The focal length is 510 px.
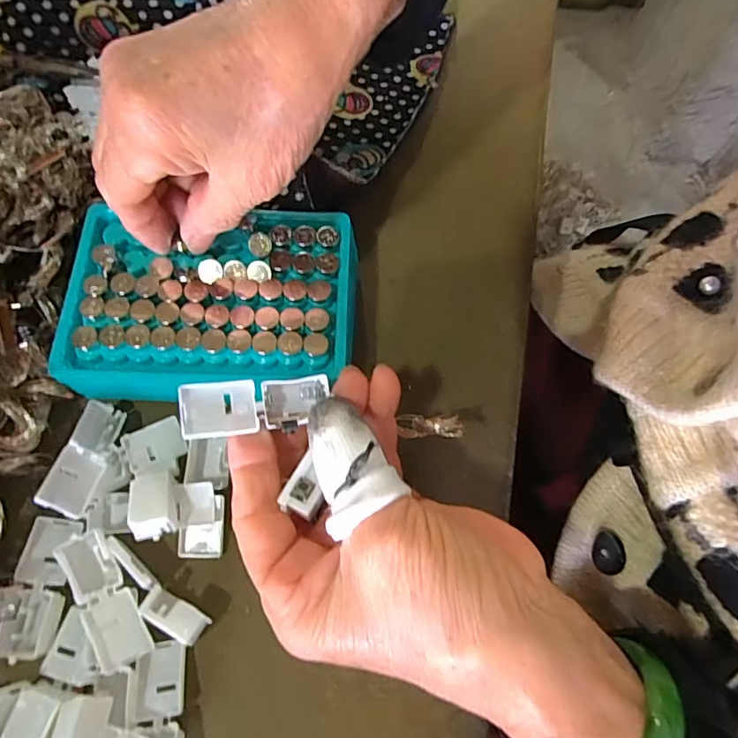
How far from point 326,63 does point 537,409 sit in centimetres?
24.1

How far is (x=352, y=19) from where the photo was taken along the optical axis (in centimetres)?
18.5

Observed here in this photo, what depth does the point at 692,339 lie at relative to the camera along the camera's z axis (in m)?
0.216

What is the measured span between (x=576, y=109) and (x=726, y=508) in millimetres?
1596

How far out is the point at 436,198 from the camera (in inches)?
12.46

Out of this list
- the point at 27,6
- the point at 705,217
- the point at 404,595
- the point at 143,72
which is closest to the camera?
the point at 404,595

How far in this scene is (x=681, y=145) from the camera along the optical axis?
1237 mm

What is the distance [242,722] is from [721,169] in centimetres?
149.4

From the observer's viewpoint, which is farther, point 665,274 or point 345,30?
point 665,274

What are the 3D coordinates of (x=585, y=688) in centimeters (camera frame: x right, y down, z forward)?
(6.7, 9.9, 15.6)

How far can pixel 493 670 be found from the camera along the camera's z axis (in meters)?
0.146

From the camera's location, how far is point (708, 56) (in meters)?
1.081

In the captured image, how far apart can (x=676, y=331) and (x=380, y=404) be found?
0.432 ft

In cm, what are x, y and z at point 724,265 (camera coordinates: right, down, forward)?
(15.7, -4.5, 22.8)

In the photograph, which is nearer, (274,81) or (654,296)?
(274,81)

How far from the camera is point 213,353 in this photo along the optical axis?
23.2cm

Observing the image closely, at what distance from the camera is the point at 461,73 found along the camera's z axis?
14.62 inches

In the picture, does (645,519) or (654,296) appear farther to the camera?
(645,519)

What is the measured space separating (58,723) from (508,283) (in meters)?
0.285

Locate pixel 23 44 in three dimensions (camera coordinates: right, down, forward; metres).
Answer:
(-0.214, -0.200, 0.322)

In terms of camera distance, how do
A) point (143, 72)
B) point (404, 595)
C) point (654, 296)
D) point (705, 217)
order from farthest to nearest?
point (705, 217) → point (654, 296) → point (143, 72) → point (404, 595)

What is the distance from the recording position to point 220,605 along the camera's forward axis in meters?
0.221

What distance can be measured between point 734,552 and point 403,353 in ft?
0.538
